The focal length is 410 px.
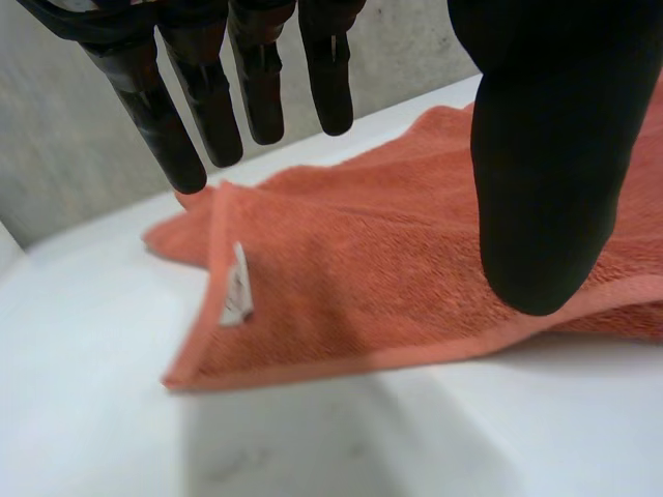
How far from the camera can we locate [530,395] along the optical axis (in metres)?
0.16

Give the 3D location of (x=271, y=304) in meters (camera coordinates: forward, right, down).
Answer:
(0.250, -0.037, 0.033)

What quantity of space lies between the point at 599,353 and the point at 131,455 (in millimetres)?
215

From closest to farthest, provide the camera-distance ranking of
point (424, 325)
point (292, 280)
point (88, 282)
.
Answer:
1. point (424, 325)
2. point (292, 280)
3. point (88, 282)

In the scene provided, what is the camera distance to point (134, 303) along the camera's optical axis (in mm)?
327

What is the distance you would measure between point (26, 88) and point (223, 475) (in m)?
0.62

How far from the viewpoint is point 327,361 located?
0.21 meters

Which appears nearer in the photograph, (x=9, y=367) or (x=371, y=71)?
(x=9, y=367)

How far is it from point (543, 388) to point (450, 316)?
53 mm

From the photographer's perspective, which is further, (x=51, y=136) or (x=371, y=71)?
(x=371, y=71)

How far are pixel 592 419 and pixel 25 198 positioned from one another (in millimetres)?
732

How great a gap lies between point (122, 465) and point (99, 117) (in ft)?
1.85

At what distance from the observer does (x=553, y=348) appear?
0.18 meters

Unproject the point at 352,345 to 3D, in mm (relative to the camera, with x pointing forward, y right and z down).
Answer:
(210, 10, 48)

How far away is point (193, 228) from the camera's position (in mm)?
385

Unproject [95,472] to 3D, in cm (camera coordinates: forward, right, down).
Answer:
(18.7, -11.0, 10.3)

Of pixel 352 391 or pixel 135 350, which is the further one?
pixel 135 350

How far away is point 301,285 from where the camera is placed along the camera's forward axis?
0.821ft

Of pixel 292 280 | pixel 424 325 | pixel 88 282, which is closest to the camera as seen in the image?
pixel 424 325

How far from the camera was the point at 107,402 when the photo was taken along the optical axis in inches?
9.01

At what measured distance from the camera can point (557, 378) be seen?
16.4cm

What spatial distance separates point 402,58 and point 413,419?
700mm

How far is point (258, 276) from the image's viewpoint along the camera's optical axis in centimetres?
27.0
